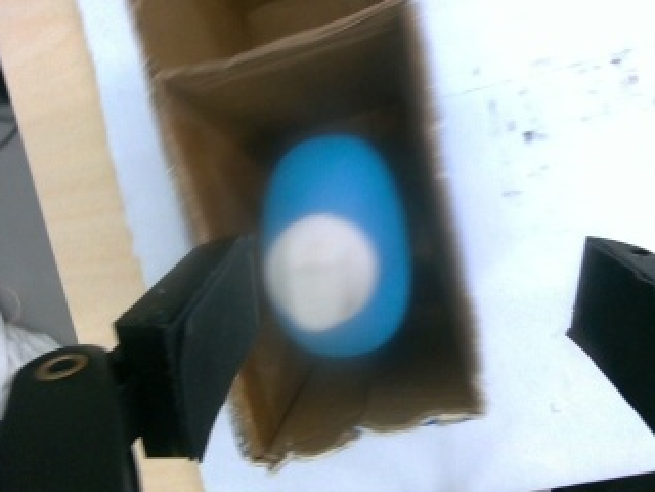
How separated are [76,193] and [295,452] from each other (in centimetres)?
30.5

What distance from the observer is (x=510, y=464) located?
317 millimetres

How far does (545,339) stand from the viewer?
0.306 metres

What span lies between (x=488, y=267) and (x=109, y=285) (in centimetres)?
30.3

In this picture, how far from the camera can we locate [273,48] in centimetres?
15.8

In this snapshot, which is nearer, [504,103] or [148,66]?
[148,66]

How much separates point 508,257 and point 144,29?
0.254m

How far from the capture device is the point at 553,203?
11.70 inches

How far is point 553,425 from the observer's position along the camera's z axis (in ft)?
1.016

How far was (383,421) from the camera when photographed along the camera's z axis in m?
0.168

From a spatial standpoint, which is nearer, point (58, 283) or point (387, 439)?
point (387, 439)

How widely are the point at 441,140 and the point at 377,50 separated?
14.7 centimetres

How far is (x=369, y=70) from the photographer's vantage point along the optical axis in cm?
20.5

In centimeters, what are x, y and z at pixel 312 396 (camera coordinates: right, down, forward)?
(-0.7, 7.4, 21.9)

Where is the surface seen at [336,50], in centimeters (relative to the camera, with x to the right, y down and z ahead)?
(0.4, -7.4, 16.8)

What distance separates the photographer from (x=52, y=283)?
112.1 cm

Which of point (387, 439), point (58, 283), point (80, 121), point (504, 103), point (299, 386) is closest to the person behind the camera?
point (299, 386)
